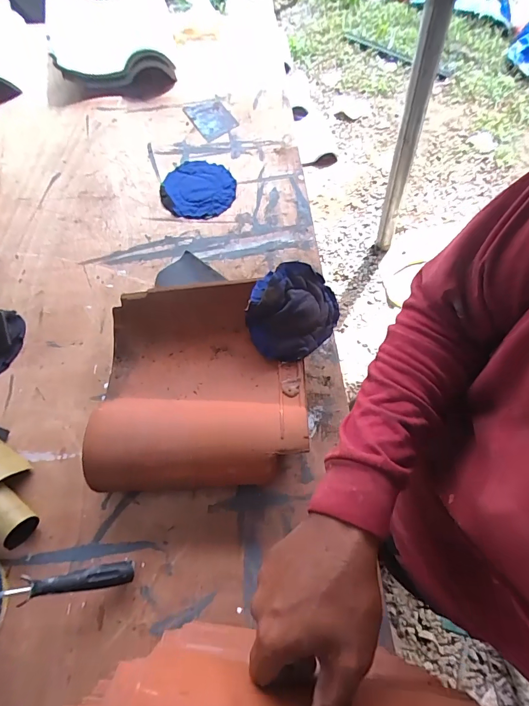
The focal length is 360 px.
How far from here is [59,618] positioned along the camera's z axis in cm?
50.2

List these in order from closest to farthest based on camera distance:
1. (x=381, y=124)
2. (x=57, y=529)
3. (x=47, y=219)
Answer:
(x=57, y=529) → (x=47, y=219) → (x=381, y=124)

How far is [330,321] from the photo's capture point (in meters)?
0.590

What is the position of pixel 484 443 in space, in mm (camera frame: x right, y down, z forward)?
(165, 68, 271)

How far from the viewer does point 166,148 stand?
2.849 ft

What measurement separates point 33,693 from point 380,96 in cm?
270.5

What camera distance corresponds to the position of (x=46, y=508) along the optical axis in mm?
560

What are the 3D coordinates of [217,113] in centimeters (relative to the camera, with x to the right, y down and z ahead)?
(-11.9, -60.3, 90.8)

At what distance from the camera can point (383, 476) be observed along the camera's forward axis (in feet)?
0.849

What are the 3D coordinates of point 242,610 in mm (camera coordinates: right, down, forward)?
(-30, 349, 488)

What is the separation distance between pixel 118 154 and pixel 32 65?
0.430 metres

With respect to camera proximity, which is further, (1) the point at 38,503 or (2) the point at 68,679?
(1) the point at 38,503

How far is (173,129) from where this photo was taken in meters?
0.887

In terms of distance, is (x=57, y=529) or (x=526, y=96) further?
(x=526, y=96)

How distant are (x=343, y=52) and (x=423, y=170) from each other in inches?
42.25

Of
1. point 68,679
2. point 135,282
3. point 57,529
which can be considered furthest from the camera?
point 135,282

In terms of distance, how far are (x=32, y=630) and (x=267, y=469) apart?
39.3 cm

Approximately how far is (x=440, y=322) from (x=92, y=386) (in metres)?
0.567

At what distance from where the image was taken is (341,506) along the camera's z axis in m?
0.258

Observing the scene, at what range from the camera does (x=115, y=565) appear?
1.629ft

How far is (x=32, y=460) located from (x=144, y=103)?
891 mm

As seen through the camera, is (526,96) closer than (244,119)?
No

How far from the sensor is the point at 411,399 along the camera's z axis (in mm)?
292
